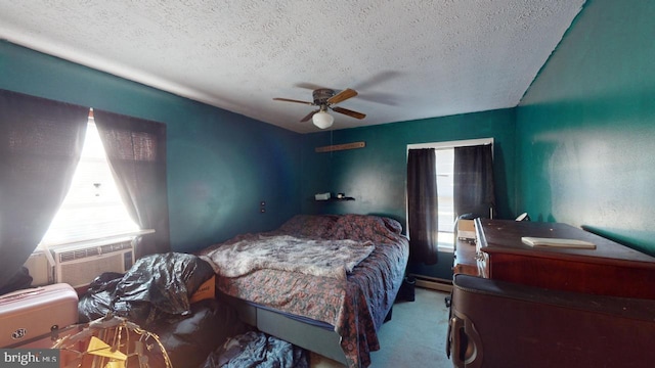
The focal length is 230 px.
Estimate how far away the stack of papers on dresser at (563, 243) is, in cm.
80.8
